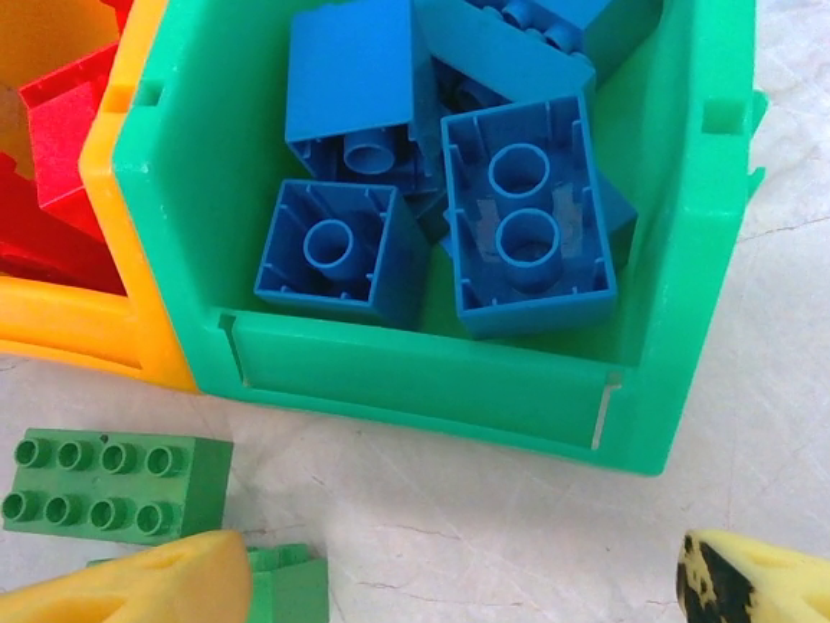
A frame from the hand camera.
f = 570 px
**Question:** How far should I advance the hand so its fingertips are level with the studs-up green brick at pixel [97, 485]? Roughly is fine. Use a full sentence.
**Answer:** Looking down the gripper's axis, the fingertips are behind the studs-up green brick at pixel [97, 485] by 0.06 m.

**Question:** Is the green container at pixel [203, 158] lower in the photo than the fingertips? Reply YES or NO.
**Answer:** NO.

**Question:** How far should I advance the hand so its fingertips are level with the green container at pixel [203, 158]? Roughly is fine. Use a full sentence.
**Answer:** Looking down the gripper's axis, the fingertips are behind the green container at pixel [203, 158] by 0.06 m.

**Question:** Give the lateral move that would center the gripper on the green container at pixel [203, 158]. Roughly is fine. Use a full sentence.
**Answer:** Measured left/right from the fingertips, the green container at pixel [203, 158] sits 0.06 m left.

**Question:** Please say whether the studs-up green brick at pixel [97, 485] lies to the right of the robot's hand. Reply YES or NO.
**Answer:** NO

